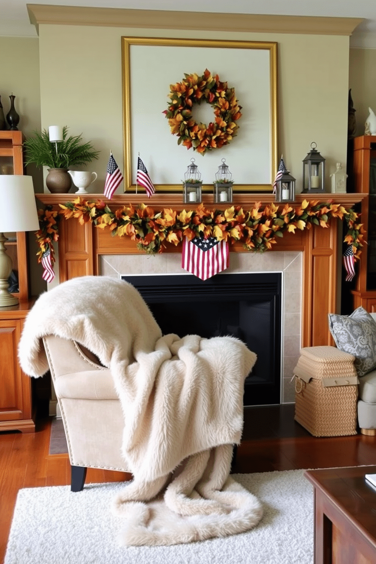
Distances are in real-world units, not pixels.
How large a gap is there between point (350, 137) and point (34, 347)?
9.34 ft

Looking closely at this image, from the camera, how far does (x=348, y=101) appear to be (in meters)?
4.11

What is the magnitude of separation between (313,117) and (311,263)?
1.01m

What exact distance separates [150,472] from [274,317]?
6.09 feet

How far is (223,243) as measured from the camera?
3.79 m

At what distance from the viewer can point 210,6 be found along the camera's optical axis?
11.9 feet

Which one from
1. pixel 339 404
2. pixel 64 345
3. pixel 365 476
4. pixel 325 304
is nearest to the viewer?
pixel 365 476

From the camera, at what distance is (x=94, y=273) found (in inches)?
149

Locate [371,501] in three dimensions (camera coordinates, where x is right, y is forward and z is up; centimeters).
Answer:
(55, 173, -66)

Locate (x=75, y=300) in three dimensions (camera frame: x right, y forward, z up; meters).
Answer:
(-0.52, 2.62, -0.08)

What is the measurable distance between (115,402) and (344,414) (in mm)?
1517

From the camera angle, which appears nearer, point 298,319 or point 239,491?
point 239,491

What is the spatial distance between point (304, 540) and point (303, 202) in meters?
2.17

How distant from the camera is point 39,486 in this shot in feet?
9.16

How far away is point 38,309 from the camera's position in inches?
104

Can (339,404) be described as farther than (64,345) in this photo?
Yes

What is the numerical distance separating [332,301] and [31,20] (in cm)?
275

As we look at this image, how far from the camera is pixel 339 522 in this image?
171 cm

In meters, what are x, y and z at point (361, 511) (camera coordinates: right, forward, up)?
(0.50, 1.66, -0.67)

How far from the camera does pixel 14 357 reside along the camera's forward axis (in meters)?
3.47

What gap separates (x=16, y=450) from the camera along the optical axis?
3262 millimetres

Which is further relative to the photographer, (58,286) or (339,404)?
(339,404)

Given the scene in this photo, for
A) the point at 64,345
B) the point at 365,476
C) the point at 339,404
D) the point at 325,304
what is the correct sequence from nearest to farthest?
the point at 365,476, the point at 64,345, the point at 339,404, the point at 325,304
